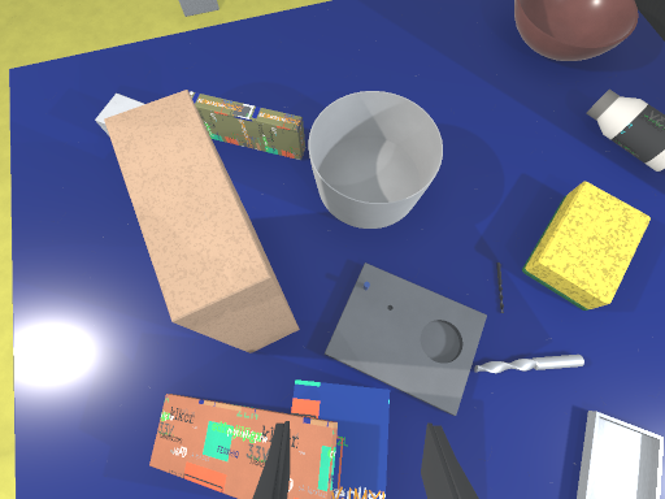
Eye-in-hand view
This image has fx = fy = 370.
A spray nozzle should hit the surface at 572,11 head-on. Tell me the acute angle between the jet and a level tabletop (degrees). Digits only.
51
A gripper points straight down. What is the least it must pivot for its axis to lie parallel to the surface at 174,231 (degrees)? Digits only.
90
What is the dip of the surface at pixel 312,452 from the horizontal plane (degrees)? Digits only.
34
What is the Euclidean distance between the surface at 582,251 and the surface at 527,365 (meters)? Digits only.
0.116
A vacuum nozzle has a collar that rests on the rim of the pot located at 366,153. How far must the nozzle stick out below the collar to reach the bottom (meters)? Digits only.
0.061
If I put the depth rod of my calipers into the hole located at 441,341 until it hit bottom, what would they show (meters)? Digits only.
0.009
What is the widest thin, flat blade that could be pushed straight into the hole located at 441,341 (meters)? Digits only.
0.038
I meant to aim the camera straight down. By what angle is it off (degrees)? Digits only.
20
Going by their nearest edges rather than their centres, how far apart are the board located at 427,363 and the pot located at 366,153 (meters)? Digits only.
0.039
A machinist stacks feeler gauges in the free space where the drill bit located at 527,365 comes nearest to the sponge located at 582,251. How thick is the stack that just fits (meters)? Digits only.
0.044
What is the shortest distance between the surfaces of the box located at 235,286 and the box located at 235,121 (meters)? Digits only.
0.083
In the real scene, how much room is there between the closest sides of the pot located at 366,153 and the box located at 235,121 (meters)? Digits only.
0.018
